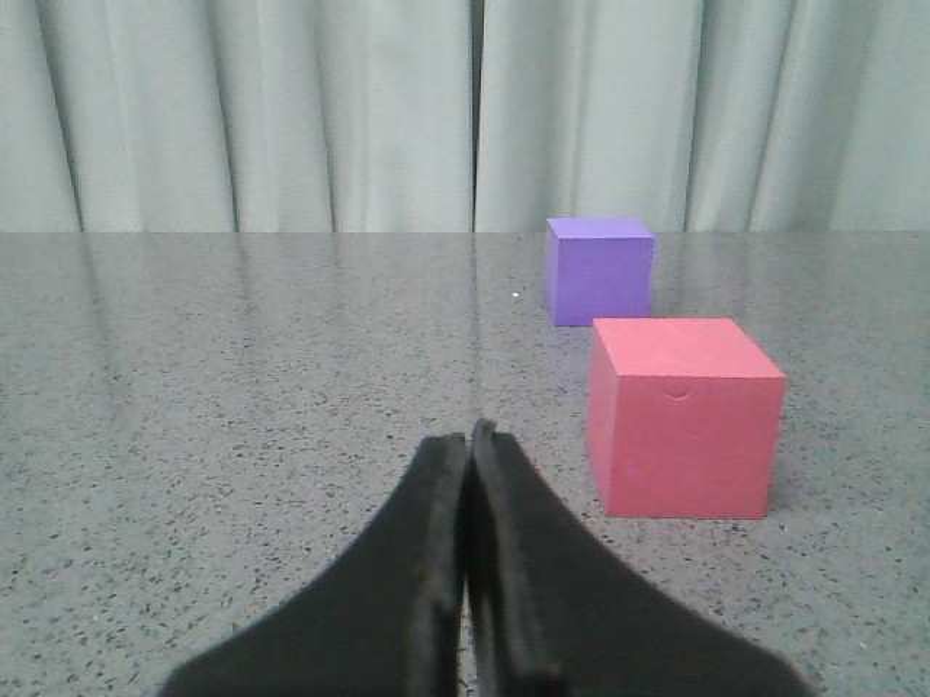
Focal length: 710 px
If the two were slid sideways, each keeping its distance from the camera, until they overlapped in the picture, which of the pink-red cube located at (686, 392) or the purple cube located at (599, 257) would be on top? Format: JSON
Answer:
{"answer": "the pink-red cube"}
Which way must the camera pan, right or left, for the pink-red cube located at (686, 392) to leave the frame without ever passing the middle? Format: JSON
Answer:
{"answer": "left"}
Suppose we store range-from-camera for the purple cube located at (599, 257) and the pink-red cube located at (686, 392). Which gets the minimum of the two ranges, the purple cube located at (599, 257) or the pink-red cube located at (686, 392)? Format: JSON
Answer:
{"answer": "the pink-red cube"}
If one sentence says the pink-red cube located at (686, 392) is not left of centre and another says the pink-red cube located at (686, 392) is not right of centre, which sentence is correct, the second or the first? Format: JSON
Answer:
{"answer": "the first"}
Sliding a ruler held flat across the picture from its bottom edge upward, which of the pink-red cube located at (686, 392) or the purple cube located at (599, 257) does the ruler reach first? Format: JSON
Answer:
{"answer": "the pink-red cube"}
